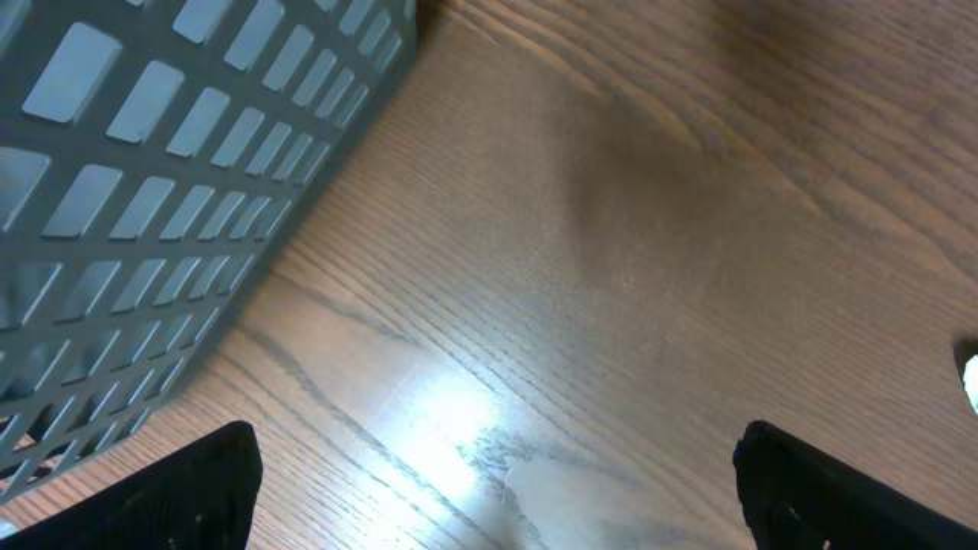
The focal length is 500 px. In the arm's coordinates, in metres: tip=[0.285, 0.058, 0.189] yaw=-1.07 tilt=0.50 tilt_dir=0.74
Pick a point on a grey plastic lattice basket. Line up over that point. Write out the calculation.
Grey plastic lattice basket: at (185, 104)
Where the gripper would land: (534, 343)
Error right in the image ≈ -0.108 m
Error up in the image ≈ 0.090 m
Image right, in the arm's axes = (cos(yaw), sin(yaw)) = (cos(-1.07), sin(-1.07)) = (0.480, -0.877)
Image up, in the arm's axes = (-sin(yaw), cos(yaw)) = (0.877, 0.480)
Move = error right × image right + error up × image up = -0.108 × (0.480, -0.877) + 0.090 × (0.877, 0.480) = (0.027, 0.138) m
Goal = tip + move = (0.285, 0.058) + (0.027, 0.138) = (0.312, 0.196) m
Length of the move = √(0.027² + 0.138²) = 0.141 m
Lined up already (within 0.02 m)? 0.141 ≥ 0.02, so no
